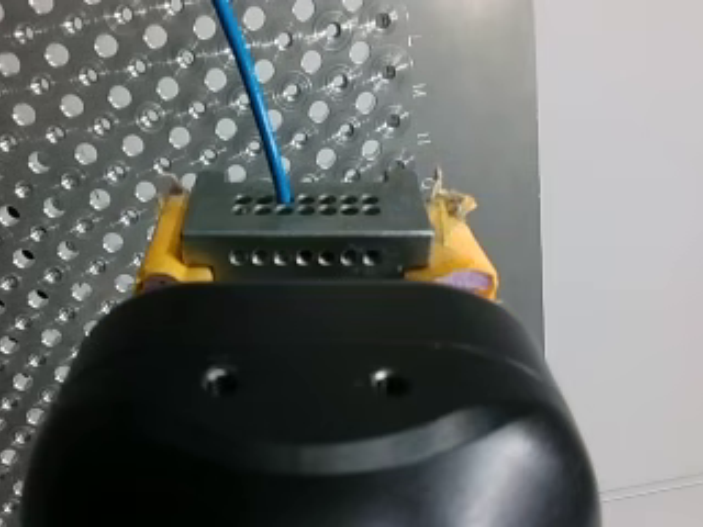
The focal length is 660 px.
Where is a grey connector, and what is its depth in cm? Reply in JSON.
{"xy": [308, 207], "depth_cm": 13.3}
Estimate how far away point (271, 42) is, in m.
0.268
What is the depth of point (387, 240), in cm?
12.6
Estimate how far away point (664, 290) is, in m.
0.325
